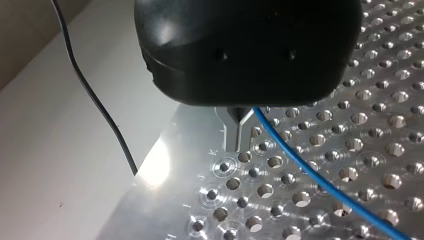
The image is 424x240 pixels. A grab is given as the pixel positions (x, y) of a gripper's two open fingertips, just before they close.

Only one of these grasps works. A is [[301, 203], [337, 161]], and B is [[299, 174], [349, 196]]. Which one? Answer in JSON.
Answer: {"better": "A", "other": "finger_hits_object"}

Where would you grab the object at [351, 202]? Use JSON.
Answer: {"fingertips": [[306, 203], [338, 167]]}

